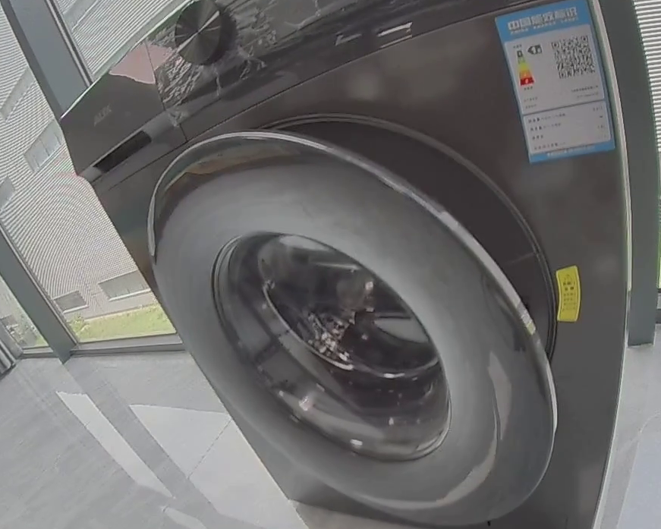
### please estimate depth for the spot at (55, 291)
~204 centimetres.

